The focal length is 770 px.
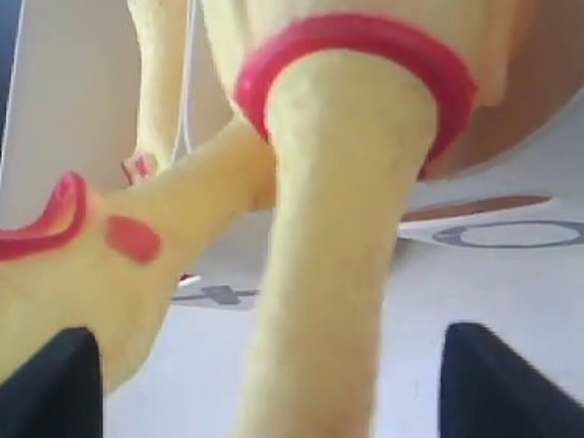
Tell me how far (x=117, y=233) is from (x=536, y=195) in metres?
0.109

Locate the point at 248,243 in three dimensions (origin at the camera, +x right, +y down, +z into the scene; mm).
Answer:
(-17, 10, 303)

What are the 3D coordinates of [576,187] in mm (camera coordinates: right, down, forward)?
(73, -8, 200)

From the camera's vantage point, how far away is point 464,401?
0.109 metres

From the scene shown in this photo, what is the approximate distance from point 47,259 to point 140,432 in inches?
14.52

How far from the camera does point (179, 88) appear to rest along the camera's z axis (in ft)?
1.302

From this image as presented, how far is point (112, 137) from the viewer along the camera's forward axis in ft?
1.463

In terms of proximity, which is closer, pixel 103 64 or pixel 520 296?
pixel 520 296

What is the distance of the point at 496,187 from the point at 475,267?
0.161 metres

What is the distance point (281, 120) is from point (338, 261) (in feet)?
0.116

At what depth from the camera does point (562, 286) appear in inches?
12.49

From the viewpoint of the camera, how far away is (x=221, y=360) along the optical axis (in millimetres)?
476

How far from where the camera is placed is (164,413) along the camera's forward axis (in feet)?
1.679

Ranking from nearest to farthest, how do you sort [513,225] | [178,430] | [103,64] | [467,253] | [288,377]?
[288,377]
[513,225]
[467,253]
[103,64]
[178,430]

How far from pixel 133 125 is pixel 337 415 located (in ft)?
1.152

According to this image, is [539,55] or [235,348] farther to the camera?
[235,348]

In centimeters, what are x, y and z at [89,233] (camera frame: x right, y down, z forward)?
(-5.1, 0.4, 19.3)

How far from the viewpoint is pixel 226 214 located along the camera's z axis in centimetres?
22.2

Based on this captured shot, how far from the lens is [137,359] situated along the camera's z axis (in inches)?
7.96

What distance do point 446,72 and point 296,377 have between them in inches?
2.90

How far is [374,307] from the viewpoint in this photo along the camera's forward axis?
0.145 meters

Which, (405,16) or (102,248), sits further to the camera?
(102,248)

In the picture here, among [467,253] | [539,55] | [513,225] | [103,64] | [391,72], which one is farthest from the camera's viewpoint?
[103,64]
